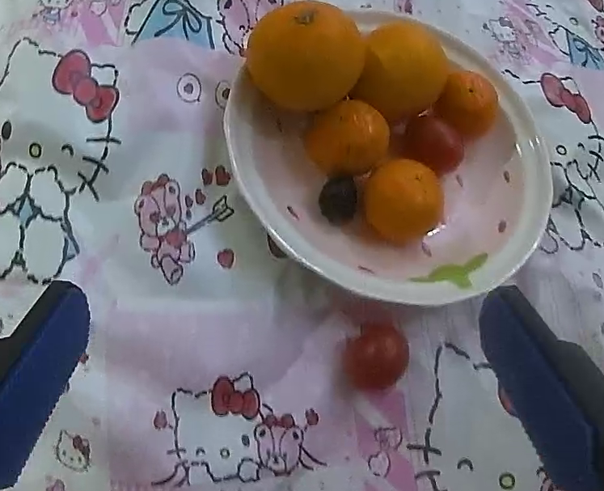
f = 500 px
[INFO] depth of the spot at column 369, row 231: 27.1 cm.
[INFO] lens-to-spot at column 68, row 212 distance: 22.8 cm.
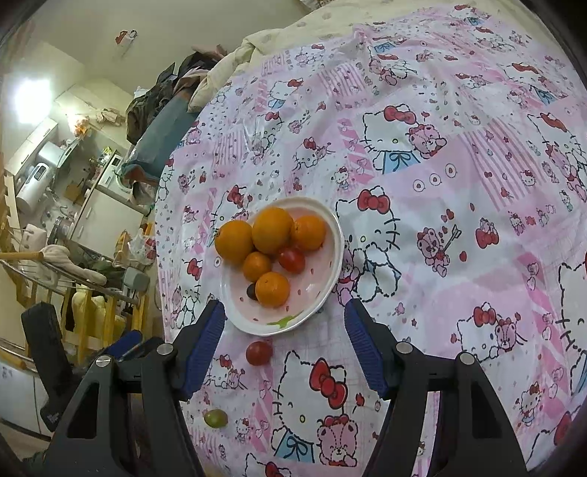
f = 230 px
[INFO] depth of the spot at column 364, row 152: 30.0 cm.
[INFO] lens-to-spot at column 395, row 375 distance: 6.3 cm.
